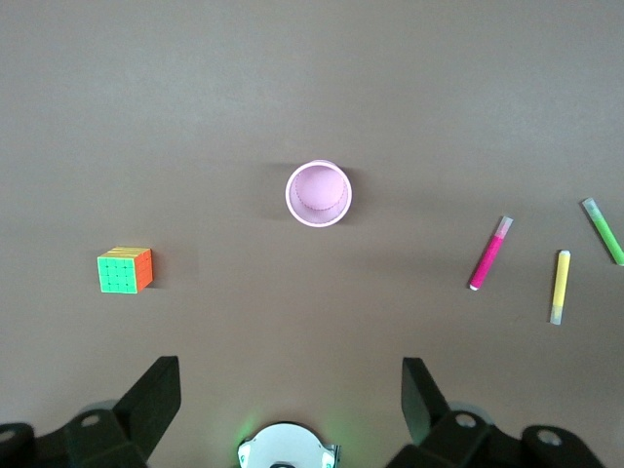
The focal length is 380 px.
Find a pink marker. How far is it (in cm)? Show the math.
Pixel: (490, 253)
Opposite edges: (473, 288), (508, 218)
Size in pixels = sqrt((508 - 473)^2 + (288 - 218)^2) = 78 px
Physical size: about 13.0 cm
Depth = focal length * physical size / size in pixels = 380 * 13.0 / 78 = 63.3 cm
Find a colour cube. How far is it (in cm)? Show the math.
Pixel: (124, 268)
Opposite edges: (125, 247), (125, 292)
Size in pixels = 292 - 247 = 45 px
Physical size: about 7.7 cm
Depth = focal length * physical size / size in pixels = 380 * 7.7 / 45 = 65.0 cm
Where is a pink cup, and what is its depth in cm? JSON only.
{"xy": [319, 194], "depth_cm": 60.5}
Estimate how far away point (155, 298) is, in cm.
66.7
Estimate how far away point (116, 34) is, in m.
0.560
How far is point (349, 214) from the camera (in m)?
0.619
